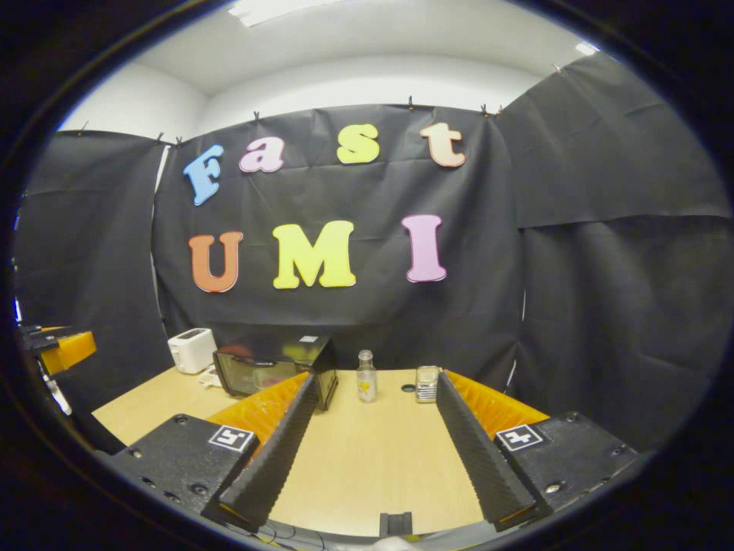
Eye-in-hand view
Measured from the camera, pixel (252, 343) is 72.5 centimeters away.
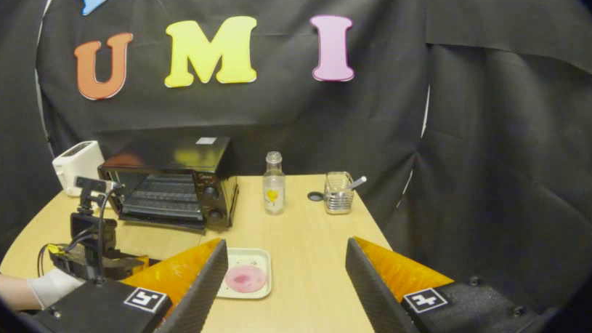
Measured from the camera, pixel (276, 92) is 80.5 centimeters away.
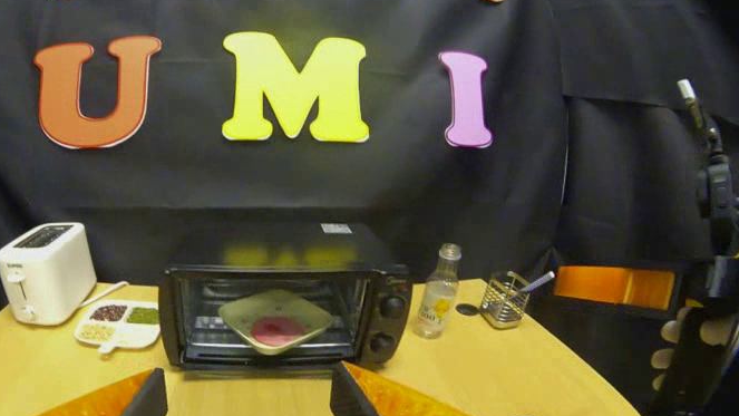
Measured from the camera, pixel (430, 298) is 56.8 centimeters away.
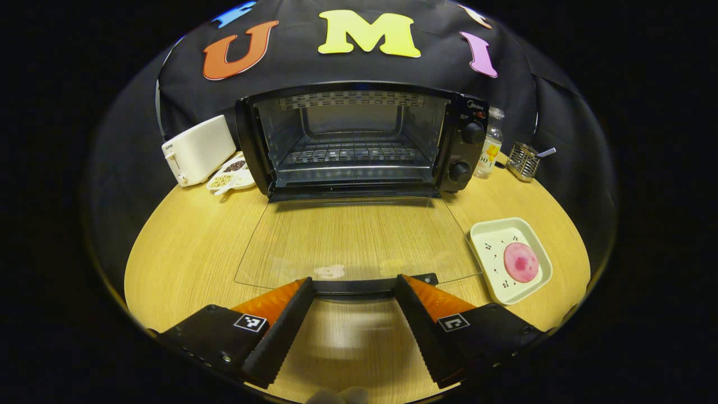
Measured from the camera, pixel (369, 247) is 20.7 centimeters away.
